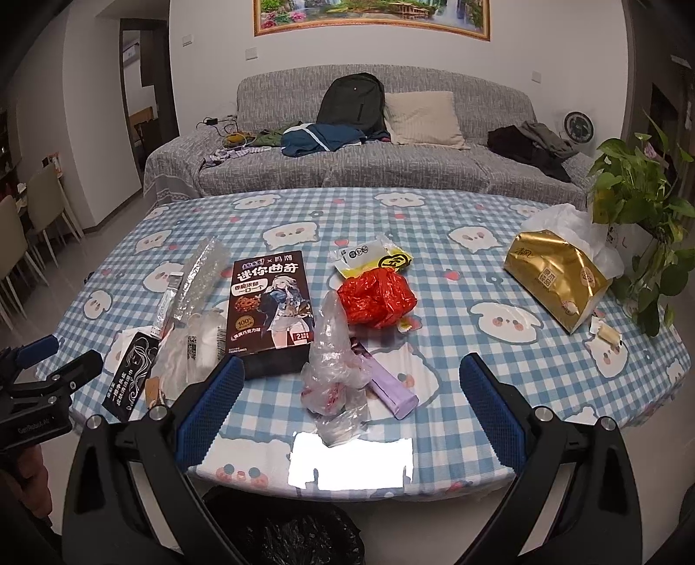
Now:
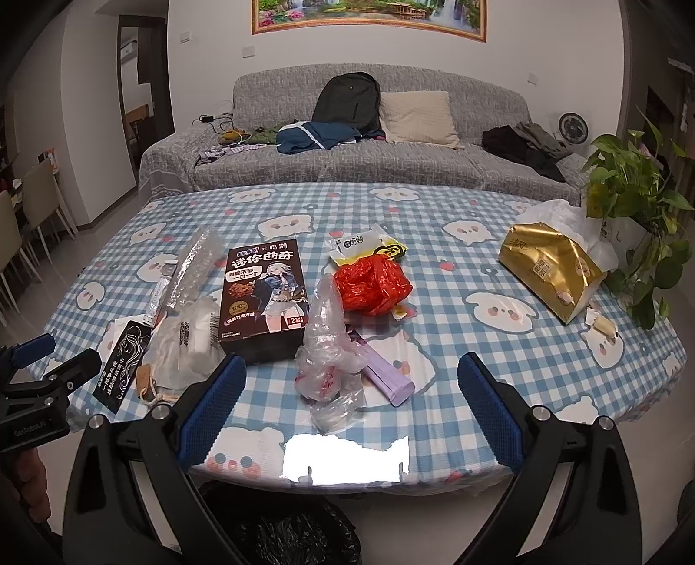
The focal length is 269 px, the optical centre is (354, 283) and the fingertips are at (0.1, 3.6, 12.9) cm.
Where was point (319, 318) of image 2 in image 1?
[324, 335]
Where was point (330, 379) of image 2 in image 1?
[336, 395]
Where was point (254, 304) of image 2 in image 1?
[260, 319]
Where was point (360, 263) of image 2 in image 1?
[365, 276]
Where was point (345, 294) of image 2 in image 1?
[350, 308]
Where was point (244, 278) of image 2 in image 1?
[249, 292]
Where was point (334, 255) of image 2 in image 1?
[339, 266]
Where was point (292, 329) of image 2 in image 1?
[297, 345]
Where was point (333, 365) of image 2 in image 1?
[339, 382]
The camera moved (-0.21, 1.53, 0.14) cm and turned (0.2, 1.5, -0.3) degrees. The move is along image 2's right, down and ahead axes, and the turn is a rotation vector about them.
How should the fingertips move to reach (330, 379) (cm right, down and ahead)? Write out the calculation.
Same point in image 1: (336, 395)
Lens distortion: too large to triangulate
Depth ≈ 20.5 cm
Right of the camera ≈ -1.9 cm
Down from the camera ≈ 7.7 cm
From the fingertips = (right, down, depth) − fingertips = (-1.9, 7.7, 20.5) − (0.1, 3.6, 12.9) = (-2.0, 4.1, 7.6) cm
Would the fingertips close on that exact spot? no
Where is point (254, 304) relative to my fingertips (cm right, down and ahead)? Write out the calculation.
Same point in image 1: (260, 319)
Lens distortion: small
With the camera's turn undone = (260, 319) rotated by (-0.2, -1.5, 0.3) degrees = (252, 320)
Disparity in y = 320 − 304 = 16 px
Pixels from centre = 320 − 283 = 37 px
Depth = (focal length × move down − pixels from centre × move ahead) ÷ disparity = (269 × 1.53 − 37 × 0.14) ÷ 16 = (411.57 − 5.18) ÷ 16 = 406.39 ÷ 16 = 25.4 cm
Right of the camera ≈ -9.9 cm
Down from the camera ≈ 2.1 cm
From the fingertips = (right, down, depth) − fingertips = (-9.9, 2.1, 25.4) − (0.1, 3.6, 12.9) = (-10.0, -1.5, 12.5) cm
Would the fingertips close on that exact spot? no
